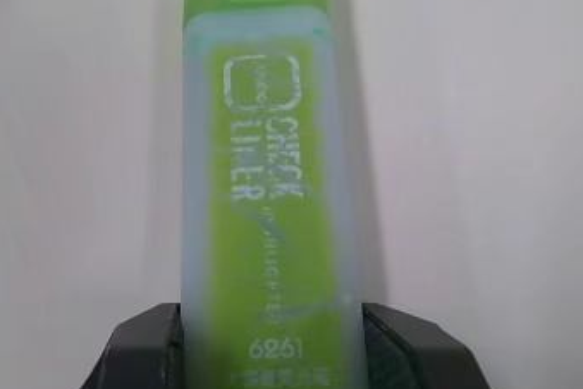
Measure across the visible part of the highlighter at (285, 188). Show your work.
Actual size ≈ 2.2 cm
Opposite edges: (183, 192), (341, 187)
Apparent size = √((341 - 183)² + (192 - 187)²) = 158 px
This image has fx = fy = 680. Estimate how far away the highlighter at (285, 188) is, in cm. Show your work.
Distance from the camera = focal length × actual size / apparent size = 680 × 2.2 / 158 = 9.5 cm
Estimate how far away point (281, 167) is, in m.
0.09
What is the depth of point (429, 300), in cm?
10.3
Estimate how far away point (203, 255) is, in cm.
9.0
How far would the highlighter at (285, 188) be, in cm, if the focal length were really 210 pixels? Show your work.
Distance from the camera = focal length × actual size / apparent size = 210 × 2.2 / 158 = 2.9 cm
